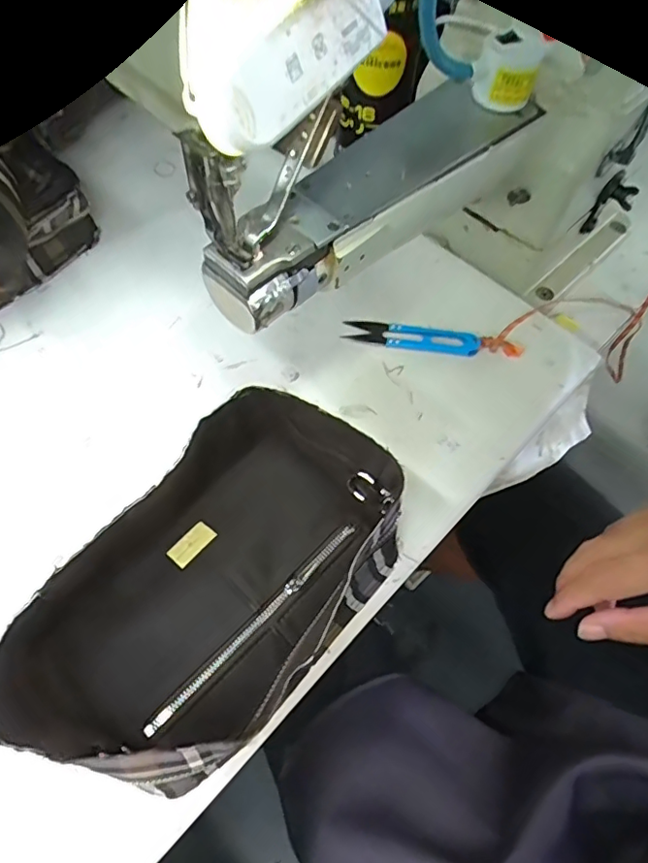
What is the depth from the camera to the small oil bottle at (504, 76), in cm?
33.6
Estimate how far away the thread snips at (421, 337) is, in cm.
42.4
